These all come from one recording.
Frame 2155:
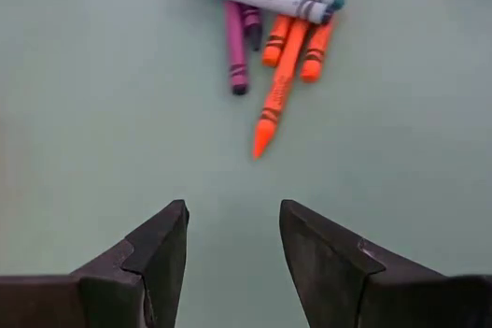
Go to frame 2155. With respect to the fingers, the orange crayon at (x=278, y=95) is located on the right.
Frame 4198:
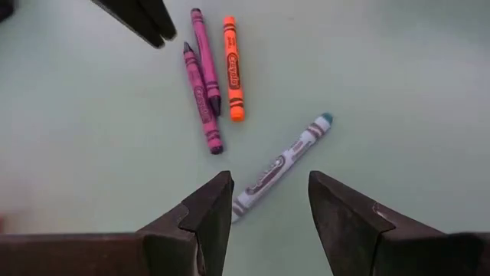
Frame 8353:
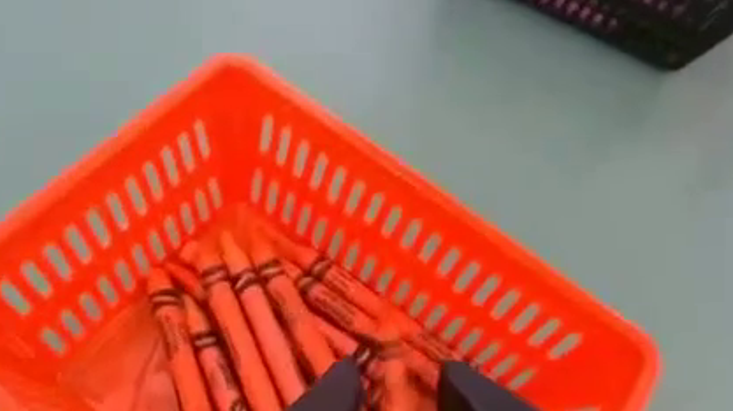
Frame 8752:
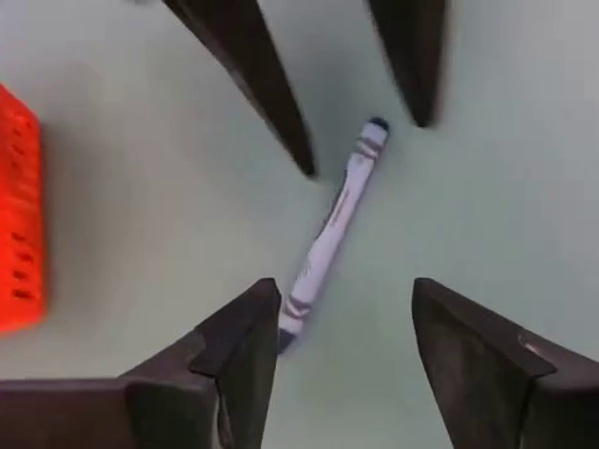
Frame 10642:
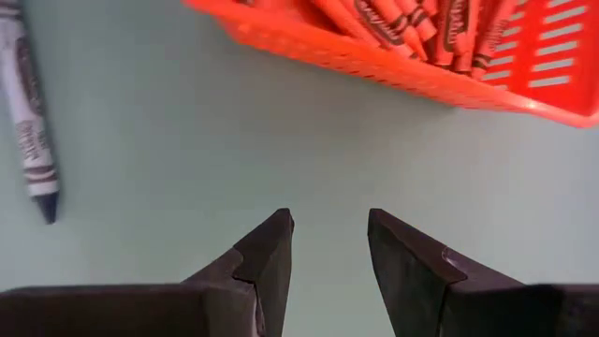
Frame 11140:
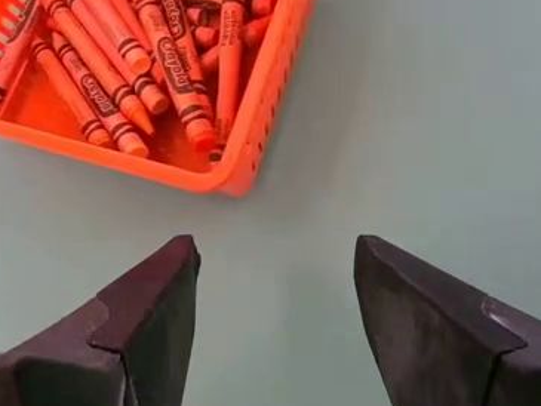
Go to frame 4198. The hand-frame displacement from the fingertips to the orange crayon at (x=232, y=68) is 0.8 inches left, 1.7 inches up and 2.8 inches forward.
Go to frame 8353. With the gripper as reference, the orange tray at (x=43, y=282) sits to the left.
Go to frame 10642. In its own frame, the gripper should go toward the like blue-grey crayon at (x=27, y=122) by 4.5 inches left and 1.3 inches up.
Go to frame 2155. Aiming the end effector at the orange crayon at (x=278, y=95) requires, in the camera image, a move up.
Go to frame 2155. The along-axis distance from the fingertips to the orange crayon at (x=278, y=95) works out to 1.9 inches.
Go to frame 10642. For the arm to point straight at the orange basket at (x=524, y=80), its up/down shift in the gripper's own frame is 1.9 inches up.
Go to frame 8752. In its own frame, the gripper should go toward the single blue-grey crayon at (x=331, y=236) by 0.1 inches left and 0.1 inches up.
